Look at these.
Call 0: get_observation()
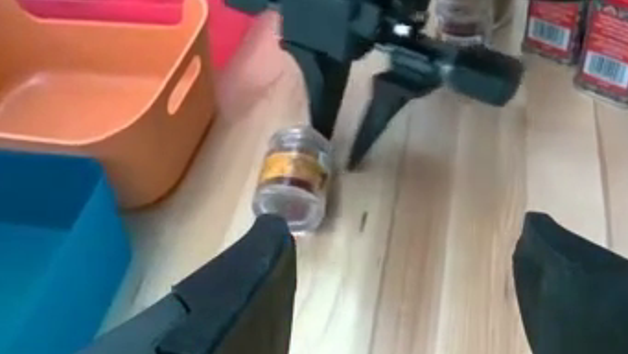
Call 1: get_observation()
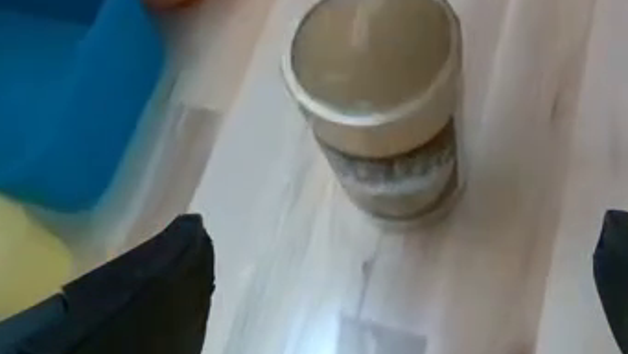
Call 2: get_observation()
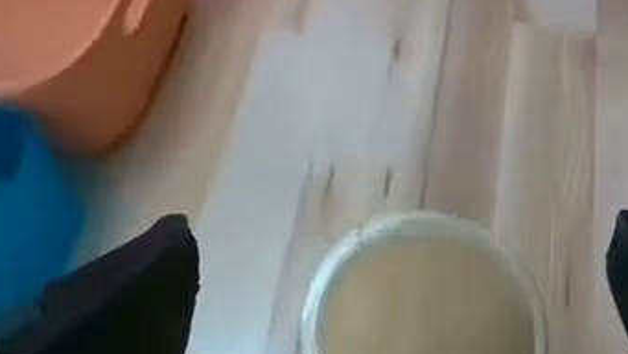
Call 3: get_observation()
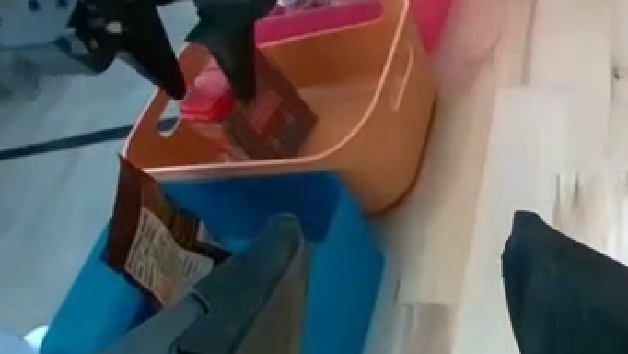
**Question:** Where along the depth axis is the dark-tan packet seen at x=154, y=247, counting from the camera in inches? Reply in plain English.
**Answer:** The camera is separated from the dark-tan packet seen at x=154, y=247 by 12.9 inches.

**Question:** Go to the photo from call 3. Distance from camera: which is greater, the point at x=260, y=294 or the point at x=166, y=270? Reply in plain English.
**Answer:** Of the point at x=260, y=294 and the point at x=166, y=270, the more remote from the camera is the point at x=166, y=270.

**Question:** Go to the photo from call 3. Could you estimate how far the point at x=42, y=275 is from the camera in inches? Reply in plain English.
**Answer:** The camera sees the point at x=42, y=275 at a depth of 86.9 inches.

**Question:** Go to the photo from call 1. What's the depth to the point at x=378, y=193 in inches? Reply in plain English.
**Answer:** The photo places the point at x=378, y=193 at a depth of 8.8 inches.

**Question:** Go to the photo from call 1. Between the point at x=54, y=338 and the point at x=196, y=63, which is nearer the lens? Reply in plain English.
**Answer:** Depth-wise, of the point at x=196, y=63 and the point at x=54, y=338, the nearer is the point at x=54, y=338.

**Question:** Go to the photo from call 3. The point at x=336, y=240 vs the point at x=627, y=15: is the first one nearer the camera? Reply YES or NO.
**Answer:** YES

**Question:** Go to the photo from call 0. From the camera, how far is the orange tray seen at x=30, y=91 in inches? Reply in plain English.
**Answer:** The camera sees the orange tray seen at x=30, y=91 at a depth of 19.0 inches.

